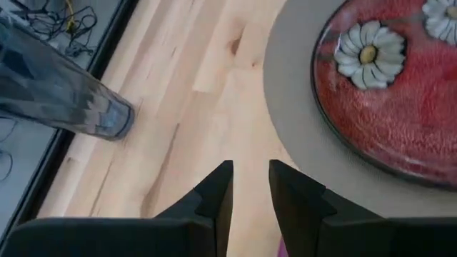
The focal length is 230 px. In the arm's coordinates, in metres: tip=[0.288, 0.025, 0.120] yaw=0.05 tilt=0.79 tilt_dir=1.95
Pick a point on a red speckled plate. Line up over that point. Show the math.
Red speckled plate: at (389, 108)
Going straight down, the gripper lands at: (284, 198)
Error right in the picture ≈ 0.101 m
Error up in the picture ≈ 0.070 m
Picture right, in the arm's axes = (cos(yaw), sin(yaw)) = (cos(0.05), sin(0.05)) = (0.999, 0.050)
Picture up, in the arm's axes = (-sin(yaw), cos(yaw)) = (-0.050, 0.999)
Move = error right · picture right + error up · picture up = 0.101 · (0.999, 0.050) + 0.070 · (-0.050, 0.999) = (0.097, 0.075) m
Goal = tip + move = (0.288, 0.025) + (0.097, 0.075) = (0.385, 0.100) m
Length of the move = √(0.097² + 0.075²) = 0.123 m
Lined up to begin with (within 0.02 m)? 0.123 ≥ 0.02, so no
